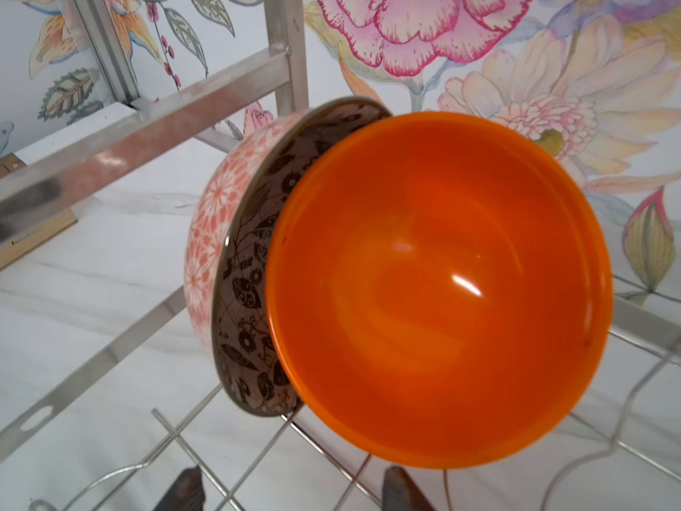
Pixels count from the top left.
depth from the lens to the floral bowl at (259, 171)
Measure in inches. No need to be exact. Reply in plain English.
Looking through the camera, the floral bowl at (259, 171) is about 4in away.

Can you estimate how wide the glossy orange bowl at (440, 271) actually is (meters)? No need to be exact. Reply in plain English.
The physical width of the glossy orange bowl at (440, 271) comes out to 0.11m.

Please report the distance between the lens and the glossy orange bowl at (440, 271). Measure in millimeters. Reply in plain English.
Relative to the camera, the glossy orange bowl at (440, 271) sits at a depth of 143mm.

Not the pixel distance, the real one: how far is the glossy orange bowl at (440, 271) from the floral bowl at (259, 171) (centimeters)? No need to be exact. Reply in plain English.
Taking depth into account, the glossy orange bowl at (440, 271) and the floral bowl at (259, 171) are 9cm apart.

